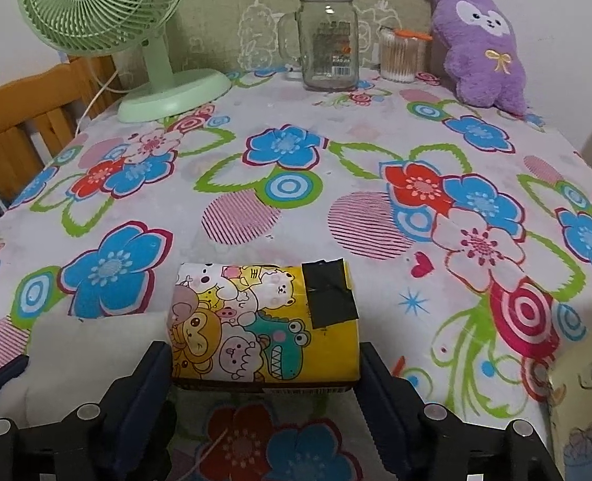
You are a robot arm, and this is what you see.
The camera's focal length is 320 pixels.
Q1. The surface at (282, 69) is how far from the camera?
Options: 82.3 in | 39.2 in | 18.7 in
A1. 18.7 in

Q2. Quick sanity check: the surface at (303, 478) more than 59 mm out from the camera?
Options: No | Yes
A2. Yes

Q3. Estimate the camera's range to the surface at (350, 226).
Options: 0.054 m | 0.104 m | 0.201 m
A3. 0.201 m

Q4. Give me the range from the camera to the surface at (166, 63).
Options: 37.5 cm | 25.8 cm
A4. 37.5 cm

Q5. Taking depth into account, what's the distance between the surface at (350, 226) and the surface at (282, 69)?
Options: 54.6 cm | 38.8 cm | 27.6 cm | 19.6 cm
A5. 38.8 cm

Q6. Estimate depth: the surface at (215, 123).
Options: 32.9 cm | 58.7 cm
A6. 32.9 cm

